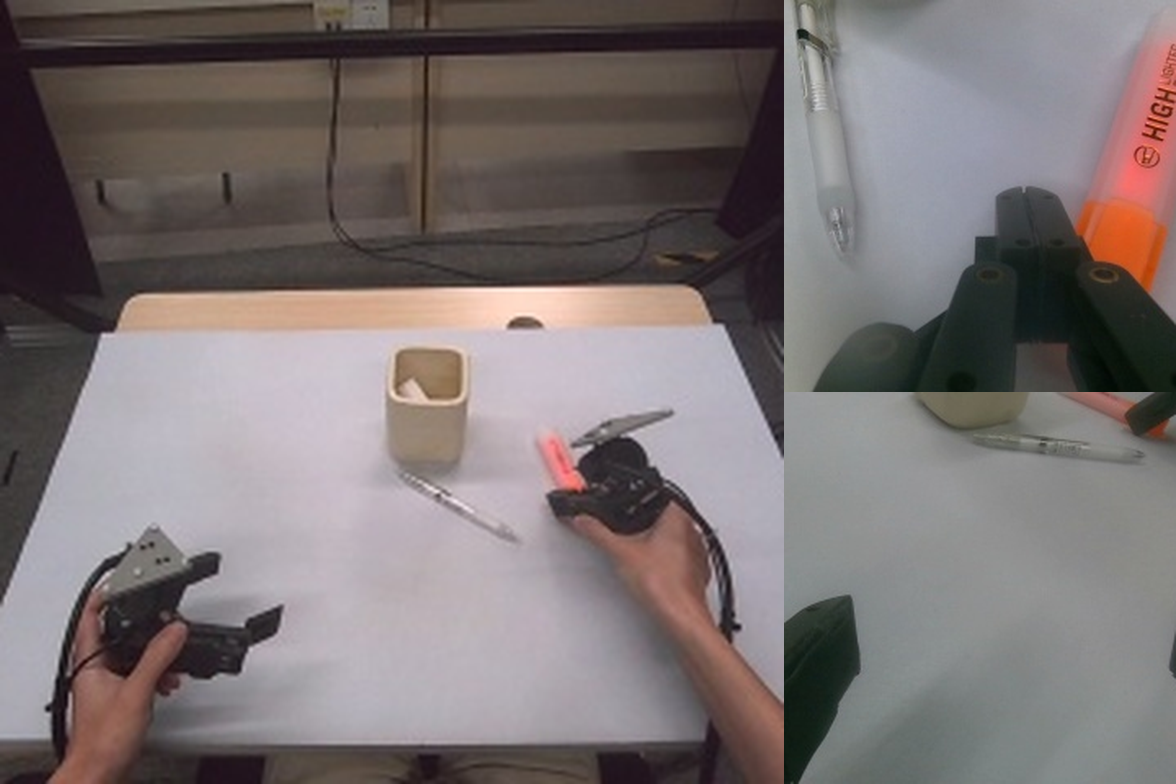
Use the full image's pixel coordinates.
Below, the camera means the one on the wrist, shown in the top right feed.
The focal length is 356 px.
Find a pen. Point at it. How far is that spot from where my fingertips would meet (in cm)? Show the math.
Where the fingertips would meet: at (1020, 216), depth ≈ 11.2 cm
Pen: at (822, 123), depth ≈ 12.5 cm
Forward = object depth - fingertip depth = 12.5 - 11.2 = 1.3 cm
Right of the fingertips ≈ -6.9 cm
Down from the fingertips ≈ -3.2 cm
Total distance = sqrt(forward^2 + right^2 + down^2) = sqrt(1.3^2 + (-6.9)^2 + (-3.2)^2) = 7.7 cm
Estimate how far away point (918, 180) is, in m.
0.12
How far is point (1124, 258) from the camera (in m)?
0.09
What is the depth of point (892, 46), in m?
0.15
